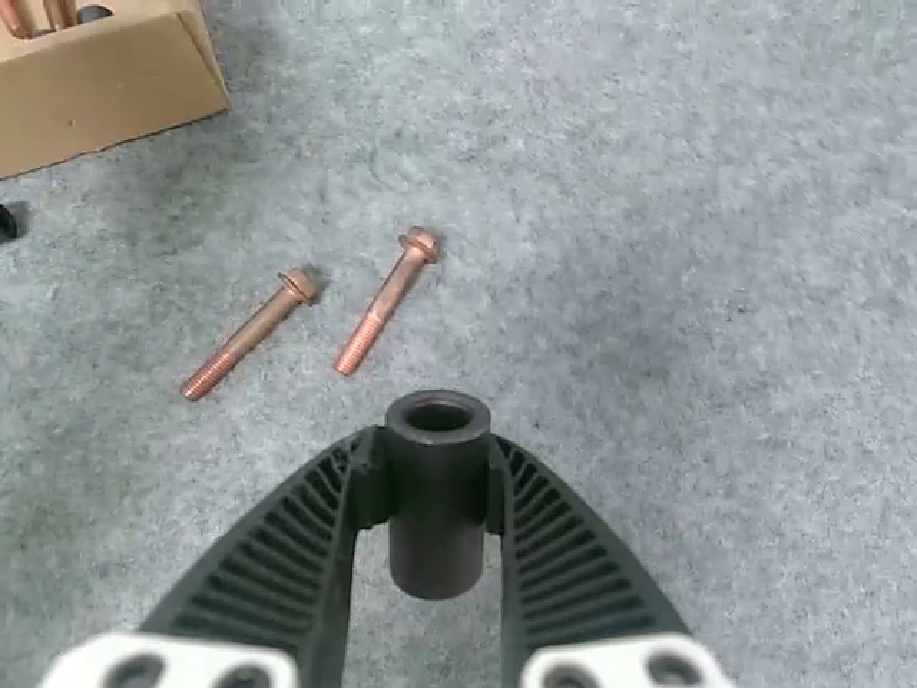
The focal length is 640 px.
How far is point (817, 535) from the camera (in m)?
0.284
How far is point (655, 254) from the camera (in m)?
0.313
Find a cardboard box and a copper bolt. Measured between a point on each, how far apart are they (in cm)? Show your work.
Cardboard box: pixel (129, 75), depth ~ 27.7 cm
Copper bolt: pixel (421, 247), depth ~ 29.4 cm
Difference in the image plane ~ 14.2 cm
Depth difference = 29.4 - 27.7 = 1.7 cm
Total distance = sqrt(difference in the image plane**2 + depth difference**2) = sqrt(14.2**2 + 1.7**2) = 14.3 cm
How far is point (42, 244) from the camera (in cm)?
30.3
